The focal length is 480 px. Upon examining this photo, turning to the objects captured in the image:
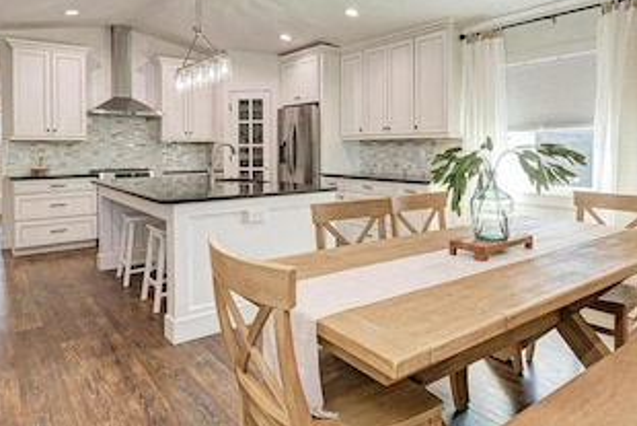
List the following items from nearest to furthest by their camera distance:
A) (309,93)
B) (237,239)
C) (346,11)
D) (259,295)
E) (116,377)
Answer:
(259,295) → (116,377) → (237,239) → (346,11) → (309,93)

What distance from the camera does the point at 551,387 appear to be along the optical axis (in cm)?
245

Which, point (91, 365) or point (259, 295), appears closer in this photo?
point (259, 295)

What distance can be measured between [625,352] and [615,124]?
2.21m

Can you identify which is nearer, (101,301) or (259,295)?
(259,295)

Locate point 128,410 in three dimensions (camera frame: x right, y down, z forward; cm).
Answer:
(-86, 87, 244)

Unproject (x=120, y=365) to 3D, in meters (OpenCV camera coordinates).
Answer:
(-1.08, 0.80, 2.91)

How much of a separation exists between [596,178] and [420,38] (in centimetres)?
215

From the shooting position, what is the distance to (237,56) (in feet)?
20.1

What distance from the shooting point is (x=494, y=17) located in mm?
4121

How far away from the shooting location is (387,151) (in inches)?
223

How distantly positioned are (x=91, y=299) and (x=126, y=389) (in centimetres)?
166

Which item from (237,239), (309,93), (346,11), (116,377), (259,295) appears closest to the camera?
(259,295)

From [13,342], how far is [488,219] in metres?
2.93

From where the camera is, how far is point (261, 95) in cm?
636

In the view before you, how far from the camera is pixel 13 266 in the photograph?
16.9ft

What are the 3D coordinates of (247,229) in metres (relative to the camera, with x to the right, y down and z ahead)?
(-0.48, 0.07, 3.46)

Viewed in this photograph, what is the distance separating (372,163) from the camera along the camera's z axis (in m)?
5.88

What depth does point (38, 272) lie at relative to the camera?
4.88 metres

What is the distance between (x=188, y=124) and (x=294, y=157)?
1.53 m

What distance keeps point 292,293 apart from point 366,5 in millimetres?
3628

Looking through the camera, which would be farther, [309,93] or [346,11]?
[309,93]

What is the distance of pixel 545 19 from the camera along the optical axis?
3.79 meters
